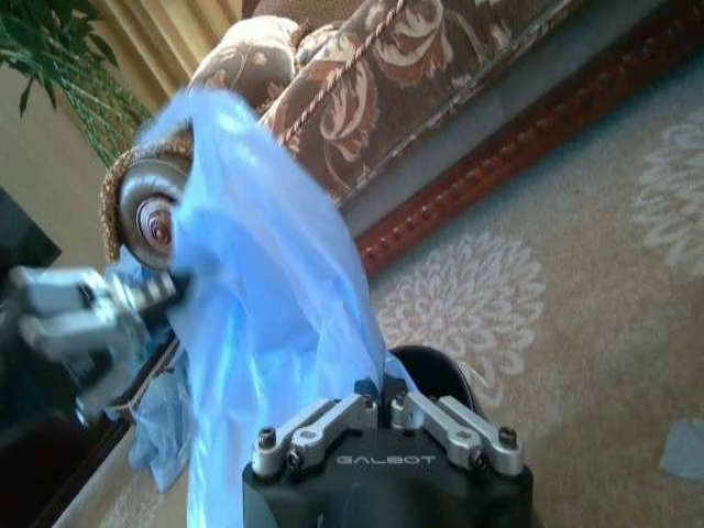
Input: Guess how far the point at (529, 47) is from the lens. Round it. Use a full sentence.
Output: From where the picture was taken, the point at (529, 47) is about 62cm away.
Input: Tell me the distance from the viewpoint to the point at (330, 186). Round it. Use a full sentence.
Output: The range from the camera to the point at (330, 186) is 76cm.
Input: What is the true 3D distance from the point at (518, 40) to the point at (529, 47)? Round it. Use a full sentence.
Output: As the crow flies, the point at (518, 40) to the point at (529, 47) is 3cm.
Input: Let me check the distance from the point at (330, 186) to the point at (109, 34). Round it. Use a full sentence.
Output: A straight line from the point at (330, 186) to the point at (109, 34) would be 228cm long.
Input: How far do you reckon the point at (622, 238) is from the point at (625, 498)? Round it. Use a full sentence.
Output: Between the point at (622, 238) and the point at (625, 498), the distance is 34cm.
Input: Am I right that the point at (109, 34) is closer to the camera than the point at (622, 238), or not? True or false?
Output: False.
